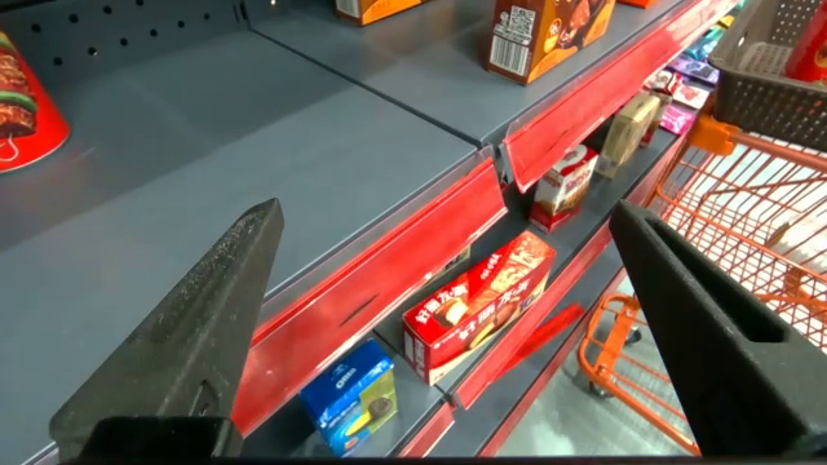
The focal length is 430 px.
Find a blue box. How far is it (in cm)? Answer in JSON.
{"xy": [349, 398], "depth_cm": 45.8}
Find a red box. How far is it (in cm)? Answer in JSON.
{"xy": [460, 317], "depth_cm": 55.2}
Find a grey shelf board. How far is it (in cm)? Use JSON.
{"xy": [411, 57], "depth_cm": 34.6}
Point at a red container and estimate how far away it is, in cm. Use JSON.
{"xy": [805, 60], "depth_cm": 50.9}
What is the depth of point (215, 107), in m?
0.30
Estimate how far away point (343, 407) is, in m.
0.46
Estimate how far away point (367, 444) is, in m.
0.54
